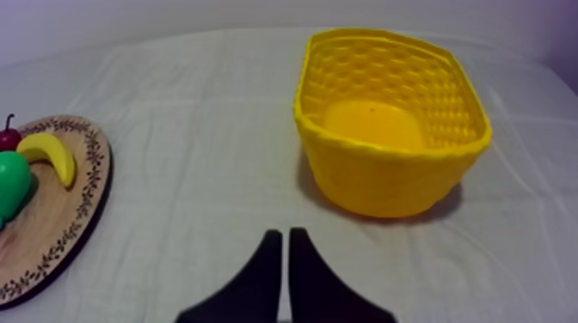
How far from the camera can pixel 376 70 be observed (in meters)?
0.42

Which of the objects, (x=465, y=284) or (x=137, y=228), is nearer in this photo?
(x=465, y=284)

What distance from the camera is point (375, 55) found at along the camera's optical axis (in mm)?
404

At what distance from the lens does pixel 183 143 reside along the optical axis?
385 millimetres

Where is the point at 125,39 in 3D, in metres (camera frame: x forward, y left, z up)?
(0.590, 0.358, 0.257)

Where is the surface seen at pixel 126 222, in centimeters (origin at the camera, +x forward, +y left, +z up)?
(30.2, 17.3, -6.0)

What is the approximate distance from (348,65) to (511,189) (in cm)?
26.0

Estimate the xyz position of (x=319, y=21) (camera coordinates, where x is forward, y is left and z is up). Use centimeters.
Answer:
(60.7, -4.0, 27.6)

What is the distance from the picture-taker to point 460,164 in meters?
0.25

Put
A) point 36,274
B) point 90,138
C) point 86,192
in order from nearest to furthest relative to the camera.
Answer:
point 36,274
point 86,192
point 90,138

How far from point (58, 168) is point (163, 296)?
206 millimetres

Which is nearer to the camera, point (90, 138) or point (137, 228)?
point (137, 228)

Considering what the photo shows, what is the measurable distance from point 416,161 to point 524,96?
44.4 centimetres

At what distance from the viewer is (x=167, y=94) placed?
458mm

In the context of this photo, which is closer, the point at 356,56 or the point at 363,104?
the point at 356,56

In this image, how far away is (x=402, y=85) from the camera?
1.394 ft

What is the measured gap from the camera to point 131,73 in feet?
1.65

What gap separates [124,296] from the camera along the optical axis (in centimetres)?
24.7

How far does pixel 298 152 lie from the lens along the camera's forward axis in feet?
1.25

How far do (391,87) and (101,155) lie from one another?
0.38 meters

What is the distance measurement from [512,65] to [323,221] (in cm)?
59.2

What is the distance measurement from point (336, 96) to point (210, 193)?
0.681 feet

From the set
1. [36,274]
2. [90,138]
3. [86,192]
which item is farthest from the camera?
[90,138]
